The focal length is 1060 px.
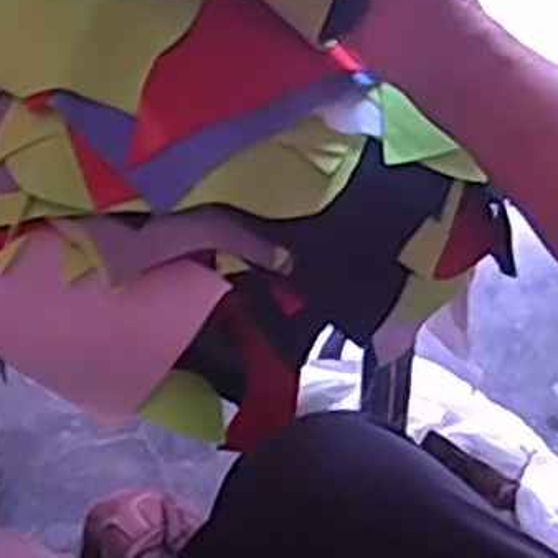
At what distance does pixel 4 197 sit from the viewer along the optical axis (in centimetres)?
52.2

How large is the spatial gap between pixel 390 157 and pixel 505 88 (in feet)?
0.352

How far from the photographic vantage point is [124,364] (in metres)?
0.514

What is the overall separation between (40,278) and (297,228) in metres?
0.129

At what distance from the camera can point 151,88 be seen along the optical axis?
0.513 metres

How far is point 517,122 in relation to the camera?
45.4cm

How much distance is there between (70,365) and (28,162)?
0.337 ft

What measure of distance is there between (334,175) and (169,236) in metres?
0.090

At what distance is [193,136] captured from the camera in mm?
509

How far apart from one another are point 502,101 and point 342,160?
0.101 meters

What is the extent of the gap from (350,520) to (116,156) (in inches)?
7.91

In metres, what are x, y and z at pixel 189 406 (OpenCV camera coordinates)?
(-0.045, 0.063, 0.531)

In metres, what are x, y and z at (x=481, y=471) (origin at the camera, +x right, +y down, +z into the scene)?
(0.164, 0.156, 0.909)

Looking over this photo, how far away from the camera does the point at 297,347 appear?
1.754 feet

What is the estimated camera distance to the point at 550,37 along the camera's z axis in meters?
2.060

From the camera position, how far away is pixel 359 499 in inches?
18.93

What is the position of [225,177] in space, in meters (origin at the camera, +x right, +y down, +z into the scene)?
(-0.026, -0.049, 0.502)

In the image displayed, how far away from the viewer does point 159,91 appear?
513 mm
